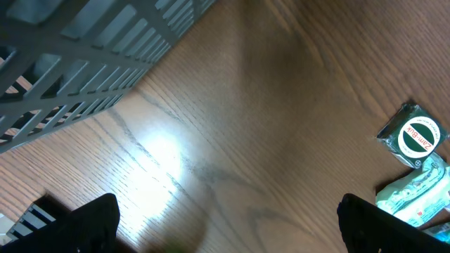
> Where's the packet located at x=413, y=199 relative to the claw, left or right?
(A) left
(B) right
(B)
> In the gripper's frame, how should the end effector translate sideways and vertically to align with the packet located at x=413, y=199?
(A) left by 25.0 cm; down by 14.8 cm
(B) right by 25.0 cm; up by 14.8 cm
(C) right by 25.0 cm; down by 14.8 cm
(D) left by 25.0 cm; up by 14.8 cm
(C)
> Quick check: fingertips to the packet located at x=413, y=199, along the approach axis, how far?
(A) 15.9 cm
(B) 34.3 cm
(A)
